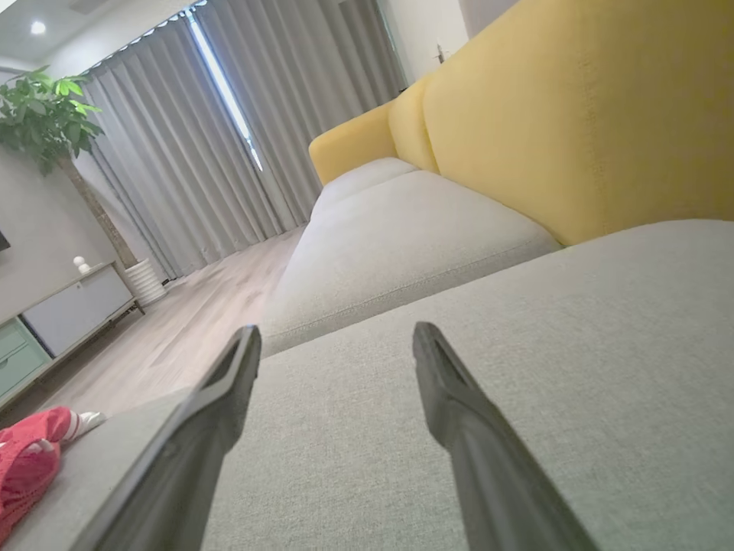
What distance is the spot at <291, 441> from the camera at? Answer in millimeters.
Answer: It's about 299 millimeters away.
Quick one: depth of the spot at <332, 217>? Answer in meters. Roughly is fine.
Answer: The camera is 1.28 meters from the spot at <332, 217>.
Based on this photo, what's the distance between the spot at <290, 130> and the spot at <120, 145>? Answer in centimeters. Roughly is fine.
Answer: I get 167 centimeters.
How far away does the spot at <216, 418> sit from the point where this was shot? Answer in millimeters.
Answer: The depth is 74 millimeters.
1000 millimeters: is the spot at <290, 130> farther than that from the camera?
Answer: Yes
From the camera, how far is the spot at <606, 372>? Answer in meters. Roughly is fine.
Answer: It's about 0.26 meters away.
